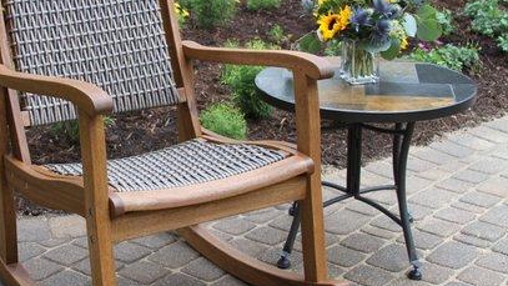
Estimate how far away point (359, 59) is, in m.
3.145
